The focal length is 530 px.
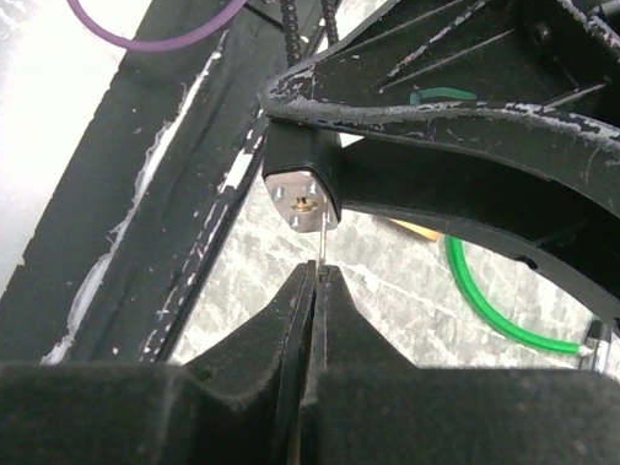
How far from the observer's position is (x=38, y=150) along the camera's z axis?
0.385 meters

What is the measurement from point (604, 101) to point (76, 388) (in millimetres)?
113

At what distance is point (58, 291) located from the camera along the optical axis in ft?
1.293

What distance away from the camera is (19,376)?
0.035m

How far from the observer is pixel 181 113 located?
40.7cm

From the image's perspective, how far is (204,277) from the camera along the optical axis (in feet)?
1.391

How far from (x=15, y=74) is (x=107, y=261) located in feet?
0.481

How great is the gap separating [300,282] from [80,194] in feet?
1.031

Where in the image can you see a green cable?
(491,314)

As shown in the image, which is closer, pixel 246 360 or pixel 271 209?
pixel 246 360

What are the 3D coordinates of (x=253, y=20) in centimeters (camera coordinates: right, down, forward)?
(-4.5, -16.8, 41.7)

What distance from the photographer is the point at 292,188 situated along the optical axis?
0.154 metres

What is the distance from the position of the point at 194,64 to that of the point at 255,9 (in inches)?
2.61

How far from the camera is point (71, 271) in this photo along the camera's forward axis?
39.5cm

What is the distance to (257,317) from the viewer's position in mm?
104

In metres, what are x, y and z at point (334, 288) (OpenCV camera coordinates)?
(0.006, 0.013, 0.121)

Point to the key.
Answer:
(323,238)

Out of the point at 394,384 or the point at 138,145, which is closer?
the point at 394,384

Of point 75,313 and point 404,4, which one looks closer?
point 404,4
